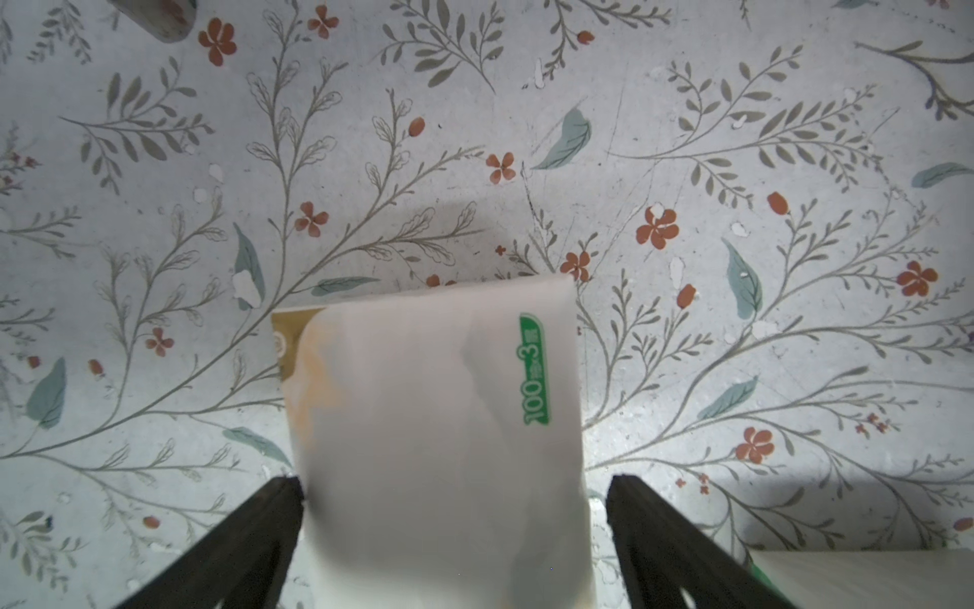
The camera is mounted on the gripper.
* **in-plane offset from the tool axis to the sticker at pixel column 532, row 335:** 0.7 inches right, 1.6 inches up
* **the white tissue pack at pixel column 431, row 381 sideways distance from gripper:** 0.3 inches left
* **fingertip plane to the white tissue pack:** 0.4 inches
